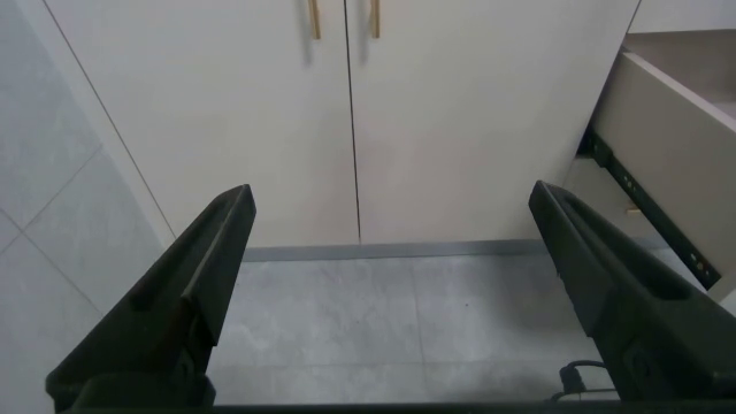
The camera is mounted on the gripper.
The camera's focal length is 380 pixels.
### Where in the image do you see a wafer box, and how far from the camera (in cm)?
Not visible

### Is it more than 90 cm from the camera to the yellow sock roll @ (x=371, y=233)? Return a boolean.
Can't see any yellow sock roll

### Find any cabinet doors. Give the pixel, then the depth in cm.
(x=344, y=104), 63 cm

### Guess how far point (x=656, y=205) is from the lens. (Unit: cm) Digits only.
55

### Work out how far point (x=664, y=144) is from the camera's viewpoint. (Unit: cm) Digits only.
52

